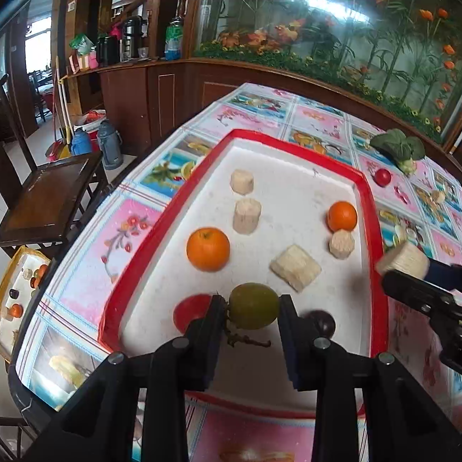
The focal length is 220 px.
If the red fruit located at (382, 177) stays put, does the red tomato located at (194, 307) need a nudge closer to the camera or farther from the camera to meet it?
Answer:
farther
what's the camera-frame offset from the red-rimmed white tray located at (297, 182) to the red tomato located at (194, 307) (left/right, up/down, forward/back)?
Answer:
left: 0.095 m, down: 0.118 m and back: 0.136 m
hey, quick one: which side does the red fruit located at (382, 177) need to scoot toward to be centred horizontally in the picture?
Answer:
left
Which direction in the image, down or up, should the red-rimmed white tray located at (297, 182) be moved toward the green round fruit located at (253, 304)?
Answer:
down
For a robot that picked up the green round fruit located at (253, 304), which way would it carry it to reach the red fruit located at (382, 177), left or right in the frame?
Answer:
right
